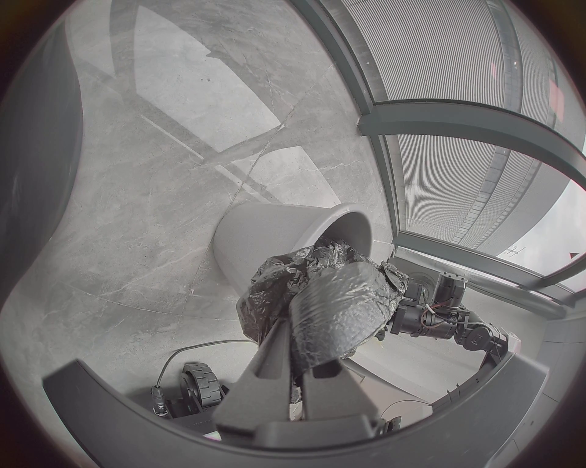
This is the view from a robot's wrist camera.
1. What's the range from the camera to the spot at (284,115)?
approximately 32 cm
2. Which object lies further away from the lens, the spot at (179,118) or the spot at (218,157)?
the spot at (218,157)
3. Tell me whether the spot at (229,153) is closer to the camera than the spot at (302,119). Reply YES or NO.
YES
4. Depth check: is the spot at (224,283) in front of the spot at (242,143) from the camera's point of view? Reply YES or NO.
NO
